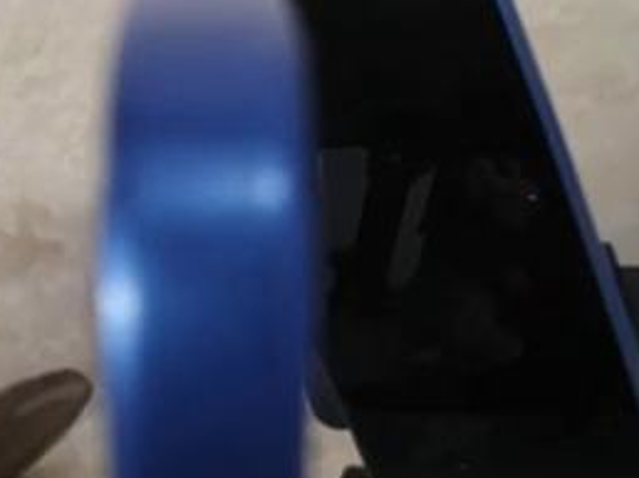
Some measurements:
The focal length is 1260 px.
**How far into the scene is the spot at pixel (610, 186), counting from the camera?
Options: 210 mm | 109 mm | 405 mm | 56 mm**
405 mm

**In three-dimensional space, how far apart are the spot at pixel (429, 419) and the spot at pixel (70, 345)?
Options: 403 mm | 201 mm**
201 mm

**How far away from the viewer does the spot at pixel (603, 45) sit?
Options: 725 mm | 449 mm | 1889 mm | 1170 mm**
449 mm

